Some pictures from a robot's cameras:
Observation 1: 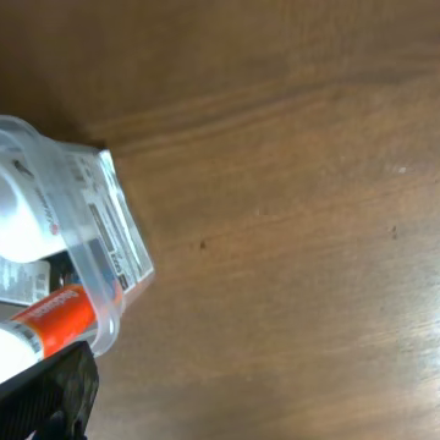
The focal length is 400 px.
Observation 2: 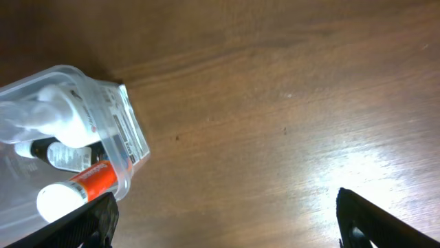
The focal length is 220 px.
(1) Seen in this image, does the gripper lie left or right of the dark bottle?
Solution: right
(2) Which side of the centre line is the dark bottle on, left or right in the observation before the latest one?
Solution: left
